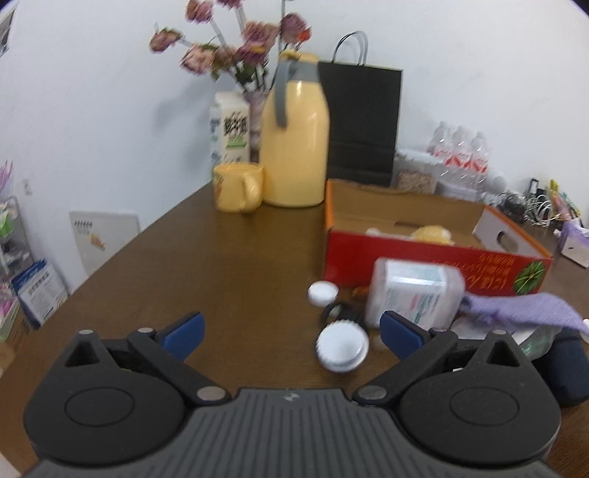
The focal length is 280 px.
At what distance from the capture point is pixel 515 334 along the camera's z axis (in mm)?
165

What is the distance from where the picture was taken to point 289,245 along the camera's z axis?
1.323 ft

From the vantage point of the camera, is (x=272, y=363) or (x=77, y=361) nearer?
(x=77, y=361)

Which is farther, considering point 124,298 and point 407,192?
point 407,192

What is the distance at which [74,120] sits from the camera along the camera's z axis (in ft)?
2.435

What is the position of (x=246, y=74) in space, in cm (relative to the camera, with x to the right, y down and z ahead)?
(-10.9, -40.7, 55.6)

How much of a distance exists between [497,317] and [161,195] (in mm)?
946

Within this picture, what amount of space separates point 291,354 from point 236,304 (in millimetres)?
86

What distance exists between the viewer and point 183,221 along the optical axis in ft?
1.532

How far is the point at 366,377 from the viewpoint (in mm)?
202

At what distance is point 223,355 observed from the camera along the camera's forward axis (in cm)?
21.7

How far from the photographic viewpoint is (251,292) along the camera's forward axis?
0.299 metres

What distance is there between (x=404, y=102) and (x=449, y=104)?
14.6cm

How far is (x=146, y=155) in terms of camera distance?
2.604 feet

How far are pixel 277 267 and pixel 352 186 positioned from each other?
226 millimetres

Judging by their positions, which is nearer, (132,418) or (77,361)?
(132,418)

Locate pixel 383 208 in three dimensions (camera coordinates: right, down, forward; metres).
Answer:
(0.168, -0.069, 0.490)

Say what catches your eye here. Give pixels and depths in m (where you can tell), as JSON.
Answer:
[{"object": "yellow jug", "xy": [296, 140], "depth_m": 0.492}, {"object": "purple cloth", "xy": [523, 313], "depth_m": 0.158}, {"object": "red cardboard box", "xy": [423, 250], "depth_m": 0.271}, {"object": "ridged white lid", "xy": [342, 349], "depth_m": 0.201}, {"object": "clear plastic jar", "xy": [416, 298]}, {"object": "small white cap", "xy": [323, 293], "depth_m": 0.286}]
